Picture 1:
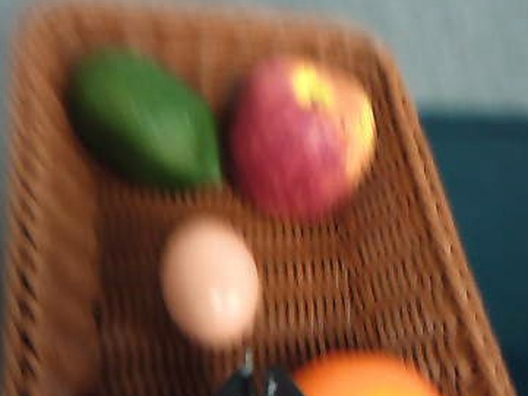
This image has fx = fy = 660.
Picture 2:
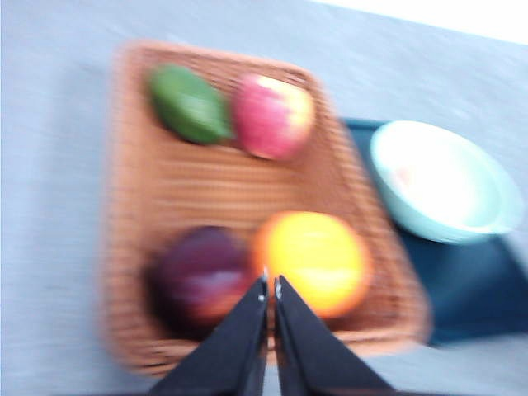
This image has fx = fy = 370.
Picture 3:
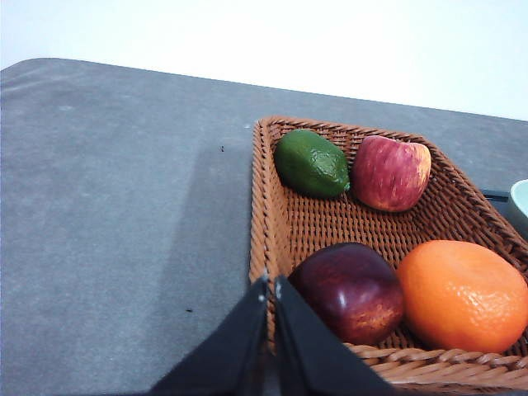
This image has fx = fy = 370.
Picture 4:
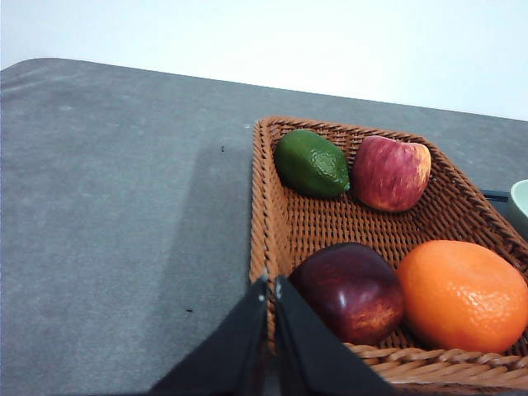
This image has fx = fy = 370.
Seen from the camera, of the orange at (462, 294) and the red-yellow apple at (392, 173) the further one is the red-yellow apple.
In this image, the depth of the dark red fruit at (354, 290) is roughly 20 cm.
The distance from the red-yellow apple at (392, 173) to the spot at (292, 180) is 9 cm.
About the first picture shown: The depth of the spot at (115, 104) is 30 cm.
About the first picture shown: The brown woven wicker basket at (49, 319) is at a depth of 24 cm.
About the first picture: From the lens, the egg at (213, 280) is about 27 cm away.
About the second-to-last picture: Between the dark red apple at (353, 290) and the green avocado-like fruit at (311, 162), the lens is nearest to the dark red apple.
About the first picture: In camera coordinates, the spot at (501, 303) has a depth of 36 cm.
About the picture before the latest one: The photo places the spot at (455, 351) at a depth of 18 cm.
